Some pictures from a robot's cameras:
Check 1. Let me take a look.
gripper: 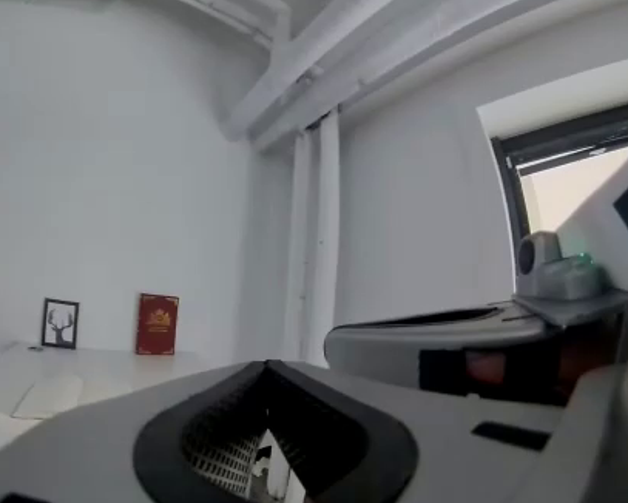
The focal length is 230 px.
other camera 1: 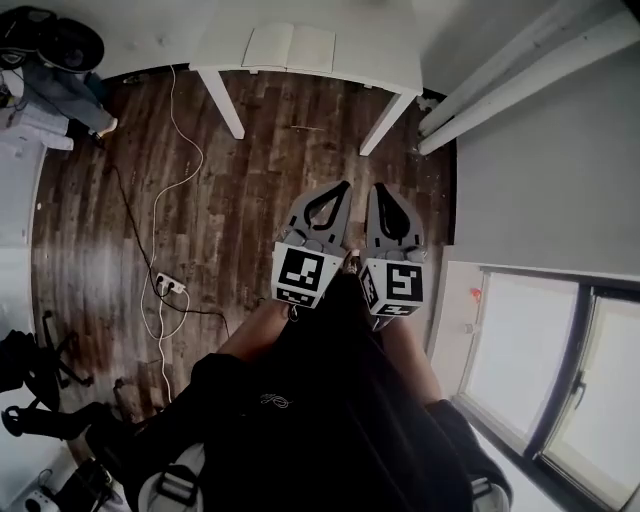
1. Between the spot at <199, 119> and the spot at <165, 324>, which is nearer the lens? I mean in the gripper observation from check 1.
The spot at <165, 324>.
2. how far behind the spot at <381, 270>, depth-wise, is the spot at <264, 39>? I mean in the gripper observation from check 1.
About 6.5 inches.
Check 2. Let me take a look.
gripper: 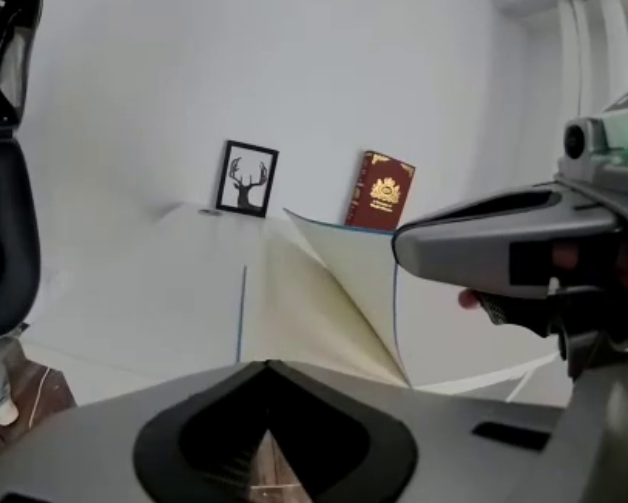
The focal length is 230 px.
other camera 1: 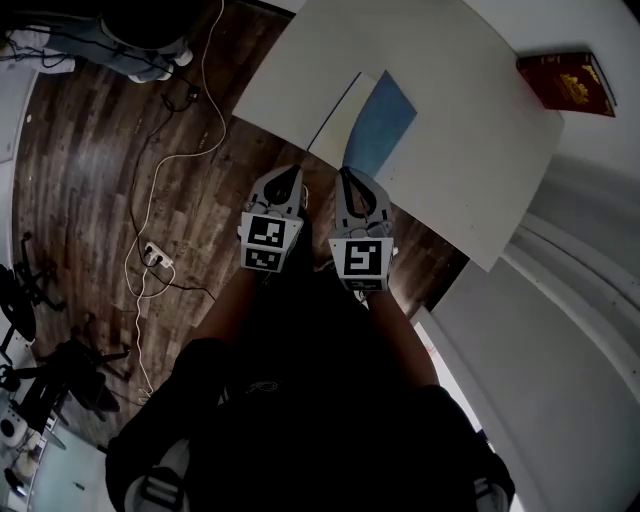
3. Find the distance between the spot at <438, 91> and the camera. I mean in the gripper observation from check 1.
About 32.9 inches.
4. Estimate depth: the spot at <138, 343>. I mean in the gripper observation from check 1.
About 30.0 inches.
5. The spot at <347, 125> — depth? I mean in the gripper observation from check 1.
About 46.5 inches.
